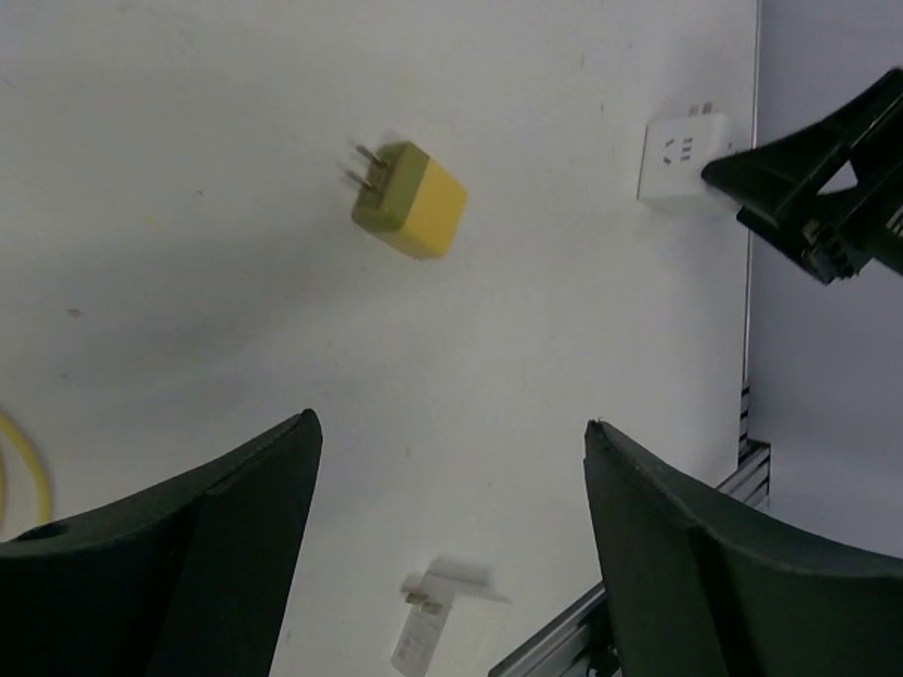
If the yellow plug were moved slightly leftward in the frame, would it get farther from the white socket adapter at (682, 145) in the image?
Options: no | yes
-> yes
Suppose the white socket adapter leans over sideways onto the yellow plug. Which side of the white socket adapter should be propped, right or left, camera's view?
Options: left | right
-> left
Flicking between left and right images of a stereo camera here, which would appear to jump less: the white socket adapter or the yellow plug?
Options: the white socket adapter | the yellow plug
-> the white socket adapter
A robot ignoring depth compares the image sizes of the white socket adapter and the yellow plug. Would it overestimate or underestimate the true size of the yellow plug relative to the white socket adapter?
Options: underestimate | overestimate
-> overestimate
